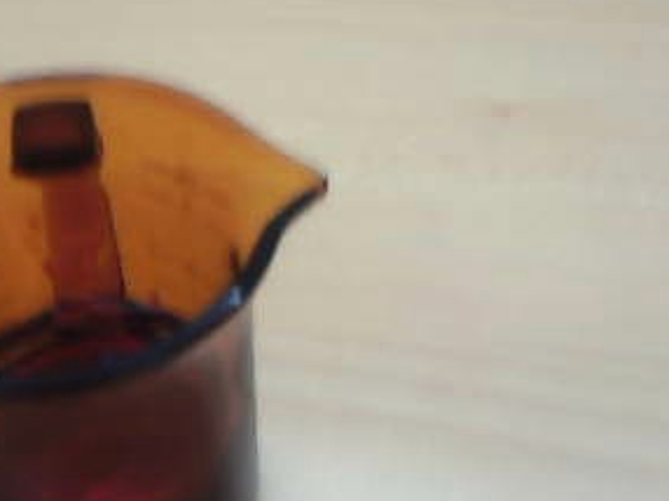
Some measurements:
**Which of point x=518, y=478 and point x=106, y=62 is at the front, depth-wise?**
That's point x=518, y=478.

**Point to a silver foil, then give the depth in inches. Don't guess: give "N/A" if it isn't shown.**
N/A

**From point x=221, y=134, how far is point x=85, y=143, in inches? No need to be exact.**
Somewhere around 1 inch.

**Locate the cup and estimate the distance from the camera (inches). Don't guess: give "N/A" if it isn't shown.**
x=54, y=345, 7 inches

